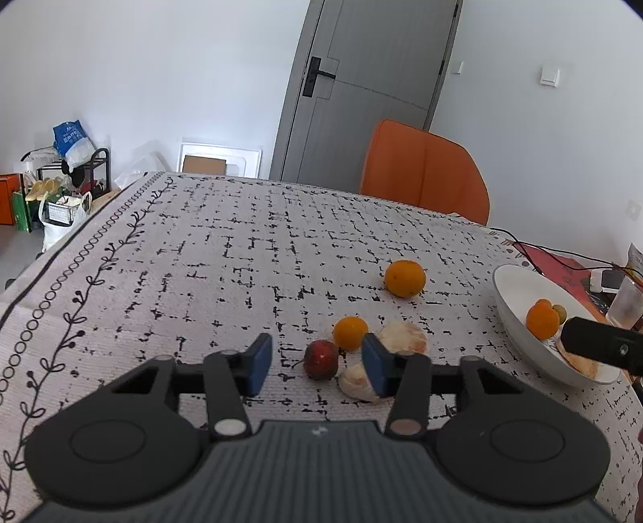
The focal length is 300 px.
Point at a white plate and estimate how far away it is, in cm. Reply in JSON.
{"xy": [519, 287], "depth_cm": 31.3}
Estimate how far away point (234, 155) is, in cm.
152.2
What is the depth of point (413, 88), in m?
1.467
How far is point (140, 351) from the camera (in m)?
0.155
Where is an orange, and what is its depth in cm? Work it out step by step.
Position in the image: (405, 278)
Edge pixels: (399, 296), (411, 260)
Apparent size = √((411 - 399)² + (296 - 260)²) = 38 px
Physical size ≈ 3.5 cm
Depth = focal length × physical size / apparent size = 300 × 3.5 / 38 = 27.6 cm
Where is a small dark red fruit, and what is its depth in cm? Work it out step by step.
Position in the image: (322, 355)
Edge pixels: (303, 359), (338, 359)
Apparent size = 338 - 303 = 35 px
Physical size ≈ 2.1 cm
Depth = focal length × physical size / apparent size = 300 × 2.1 / 35 = 18.0 cm
